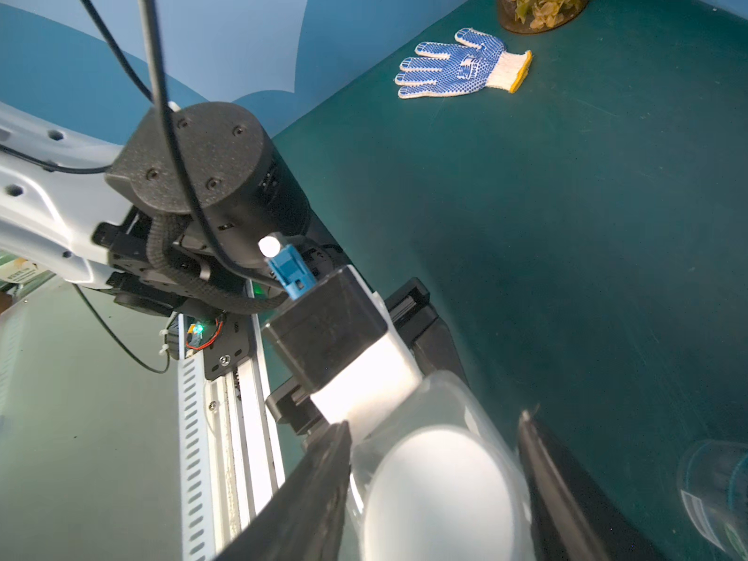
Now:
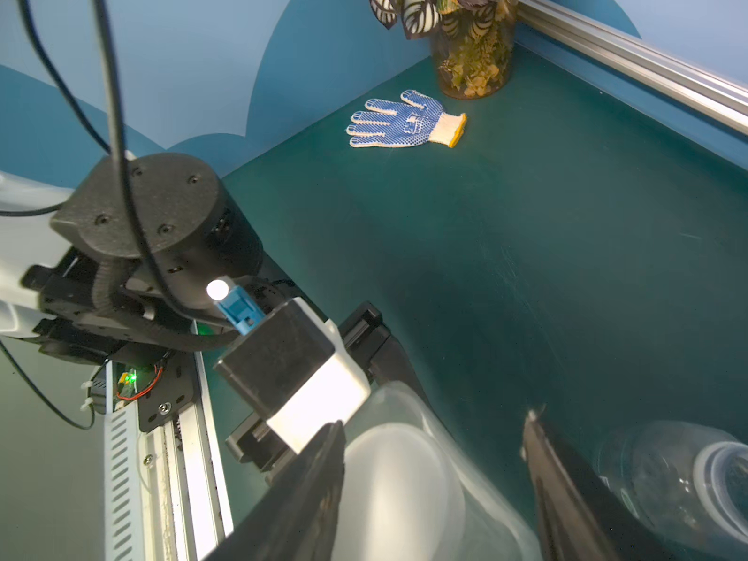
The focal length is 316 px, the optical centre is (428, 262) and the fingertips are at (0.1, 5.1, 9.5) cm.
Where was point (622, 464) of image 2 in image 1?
[730, 492]
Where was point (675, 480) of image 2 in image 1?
out of view
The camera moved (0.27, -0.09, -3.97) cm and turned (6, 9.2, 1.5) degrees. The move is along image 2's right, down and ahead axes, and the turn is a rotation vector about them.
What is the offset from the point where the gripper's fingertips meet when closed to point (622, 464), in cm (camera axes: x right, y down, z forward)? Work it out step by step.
Same point in image 1: (730, 492)
Lens distortion: small
Corrected for the turn = (730, 492) rotated by (-6, -9.2, -1.5) degrees = (669, 504)
Parallax in x = 669 - 622 = 47 px
Pixels from centre = 669 - 428 = 241 px
Depth = (focal length * move right - pixels from centre * move ahead) / parallax = (316 * 0.27 - 241 * (-3.97)) / 47 = (85.32 - (-956.77)) / 47 = 1042.09 / 47 = 22.2 cm
Right of the camera ~ 13.6 cm
Down from the camera ~ 13.3 cm
Offset = (right, down, depth) - fingertips = (13.6, 13.3, 22.2) - (0.1, 5.1, 9.5) = (13.5, 8.2, 12.7) cm
Between the fingers? no
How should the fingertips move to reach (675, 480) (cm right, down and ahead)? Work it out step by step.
Same point in image 1: out of view, so can't triangulate
Depth by eye ~ 18.1 cm
Right of the camera ~ 14.2 cm
Down from the camera ~ 11.7 cm
Offset = (right, down, depth) - fingertips = (14.2, 11.7, 18.1) - (0.1, 5.1, 9.5) = (14.1, 6.6, 8.6) cm
Between the fingers? no
